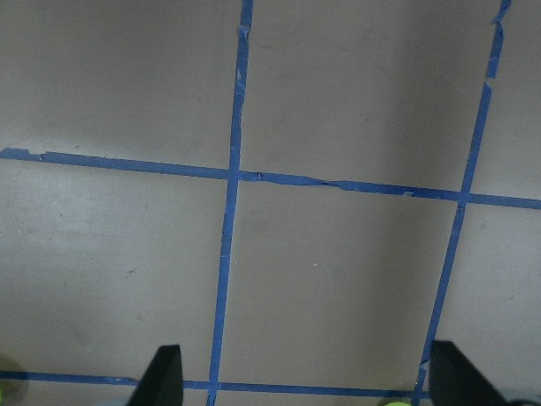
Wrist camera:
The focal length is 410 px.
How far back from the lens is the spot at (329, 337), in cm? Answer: 44.7 centimeters
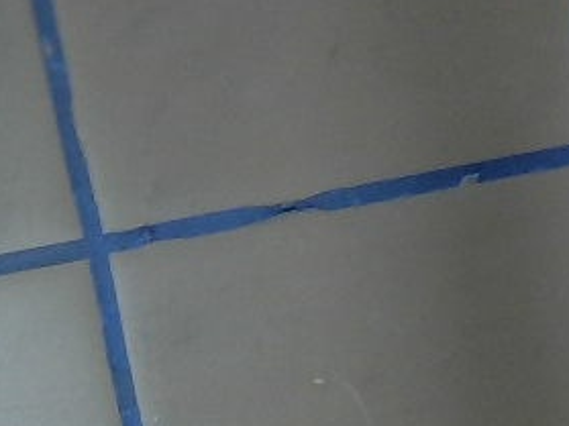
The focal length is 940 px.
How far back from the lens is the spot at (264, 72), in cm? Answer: 43.8 centimeters
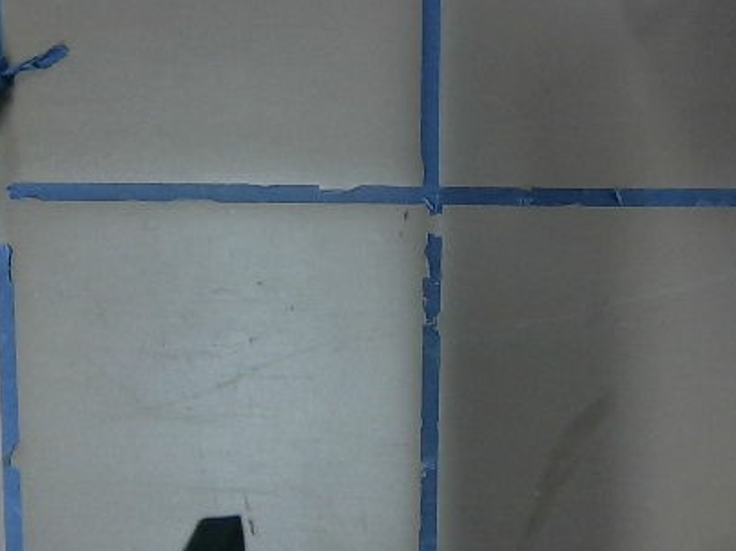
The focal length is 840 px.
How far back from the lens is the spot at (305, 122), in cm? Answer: 46.5 centimeters
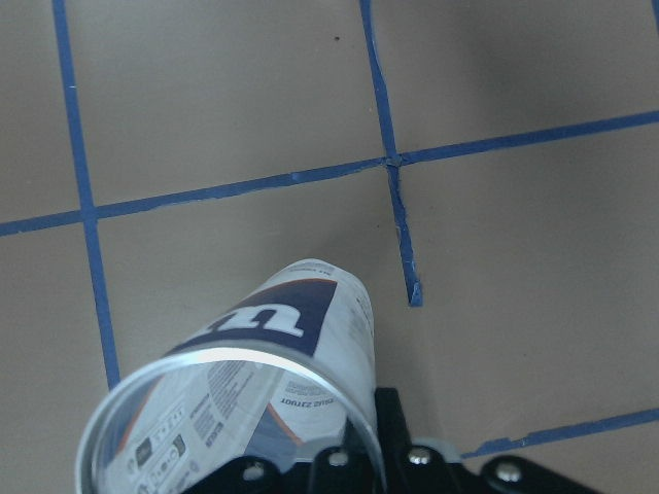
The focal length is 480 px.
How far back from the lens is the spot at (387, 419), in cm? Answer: 13.6 centimeters
